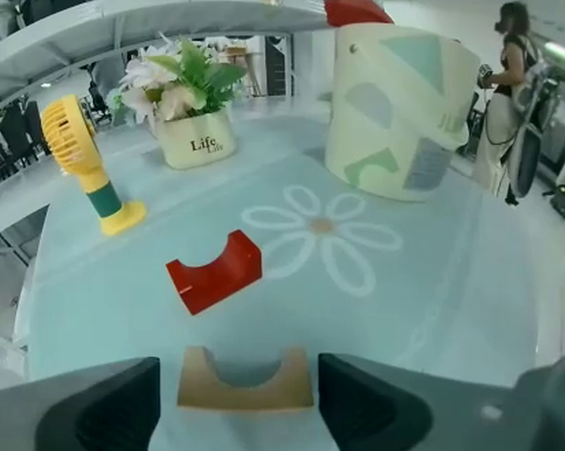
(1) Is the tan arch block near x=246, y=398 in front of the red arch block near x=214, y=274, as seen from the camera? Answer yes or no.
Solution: Yes
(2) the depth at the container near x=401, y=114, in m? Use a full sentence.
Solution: Along the camera's viewing axis, the container near x=401, y=114 is 0.20 metres out.
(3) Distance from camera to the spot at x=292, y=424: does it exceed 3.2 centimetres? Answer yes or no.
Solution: Yes
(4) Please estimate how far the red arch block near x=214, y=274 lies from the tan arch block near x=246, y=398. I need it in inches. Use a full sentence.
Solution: Going straight from the red arch block near x=214, y=274 to the tan arch block near x=246, y=398 covers 3 inches.
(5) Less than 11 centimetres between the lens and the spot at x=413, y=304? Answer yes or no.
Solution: No
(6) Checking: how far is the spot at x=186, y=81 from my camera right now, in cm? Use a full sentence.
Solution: The camera is separated from the spot at x=186, y=81 by 23 centimetres.
